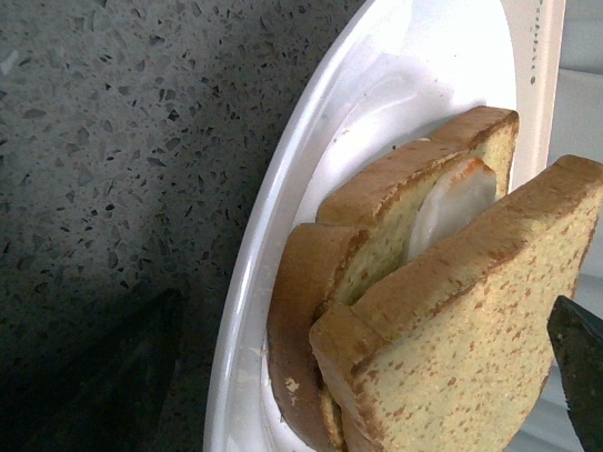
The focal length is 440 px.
camera-to-point at column 404, row 447 minus camera-to-point at column 368, row 11, in meters? Round it. Use a full sentence. -> How much farther the point at column 404, row 447 is than the point at column 368, row 11 from the camera: 0.04 metres.
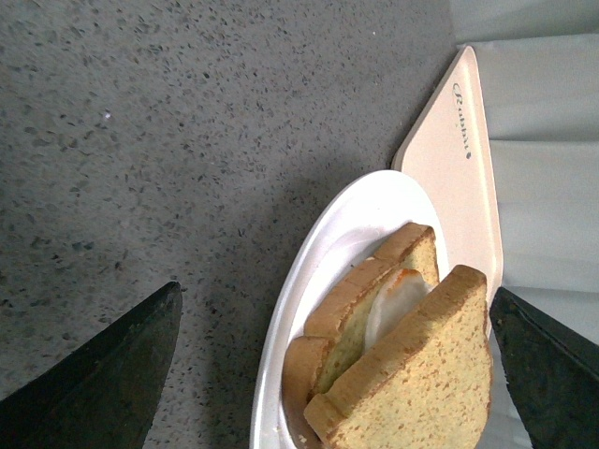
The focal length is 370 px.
camera-to-point at column 114, row 281 minus camera-to-point at column 11, row 178, in meters? Round it. Use a full sentence. -> How much farther the point at column 114, row 281 is than the point at column 11, row 178 from the camera: 0.02 metres.
